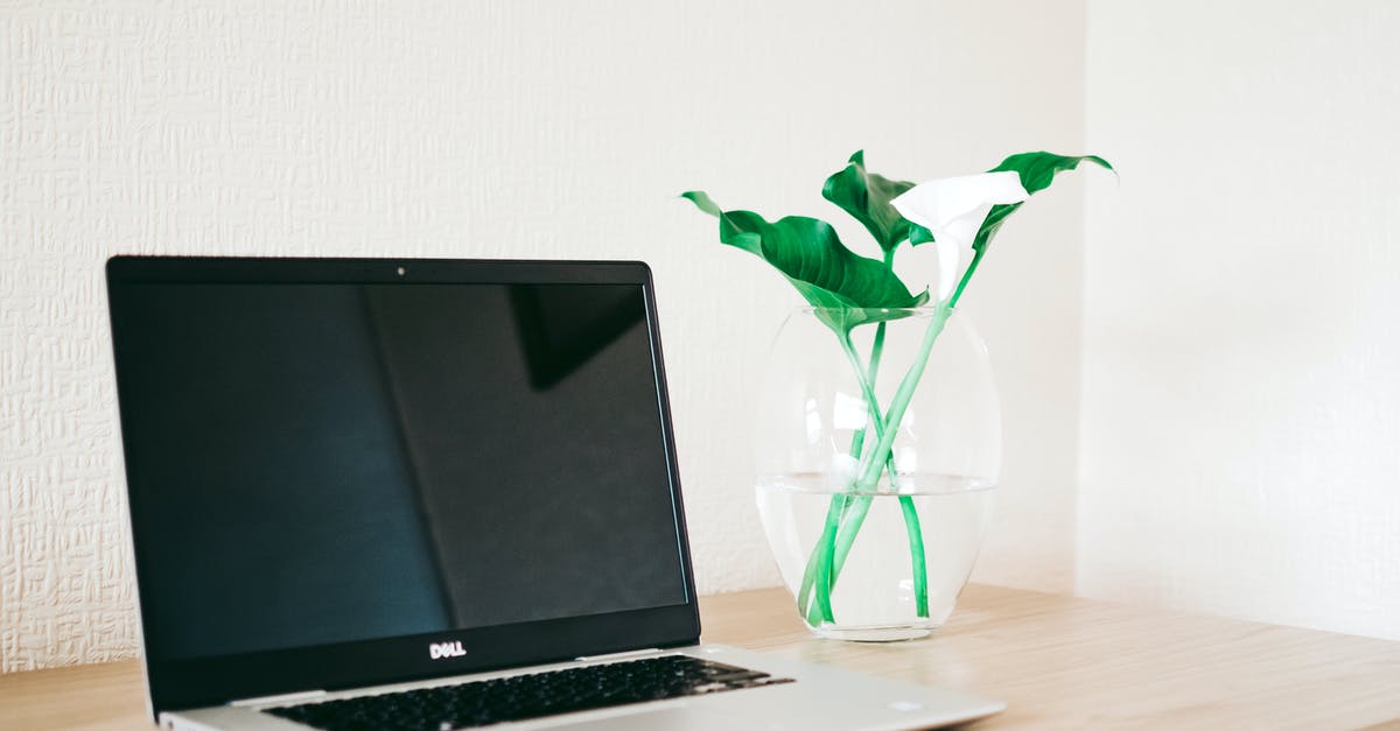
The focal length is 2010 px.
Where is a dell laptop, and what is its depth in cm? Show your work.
Pixel: (428, 508)
Opposite edges: (120, 382), (988, 711)
Size in pixels = √((988 − 120)² + (711 − 382)²) = 928 px
Actual size ≈ 46.9 cm
Distance from the camera = focal length × actual size / size in pixels = 2010 × 46.9 / 928 = 101.6 cm
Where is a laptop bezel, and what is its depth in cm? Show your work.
Pixel: (405, 647)
Opposite edges: (111, 307), (691, 642)
Size in pixels = √((691 − 111)² + (642 − 307)²) = 670 px
Actual size ≈ 33.7 cm
Distance from the camera = focal length × actual size / size in pixels = 2010 × 33.7 / 670 = 101.1 cm
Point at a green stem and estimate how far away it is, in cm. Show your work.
Pixel: (862, 505)
Opposite edges: (814, 621), (882, 322)
Size in pixels = √((882 − 814)² + (621 − 322)²) = 307 px
Actual size ≈ 17.6 cm
Distance from the camera = focal length × actual size / size in pixels = 2010 × 17.6 / 307 = 115.2 cm
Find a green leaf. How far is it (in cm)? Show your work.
Pixel: (811, 261)
Opposite edges: (681, 194), (917, 306)
Size in pixels = √((917 − 681)² + (306 − 194)²) = 261 px
Actual size ≈ 14.8 cm
Distance from the camera = focal length × actual size / size in pixels = 2010 × 14.8 / 261 = 114.0 cm
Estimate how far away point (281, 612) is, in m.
0.98
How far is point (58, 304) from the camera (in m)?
1.09
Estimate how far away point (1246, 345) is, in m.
1.48
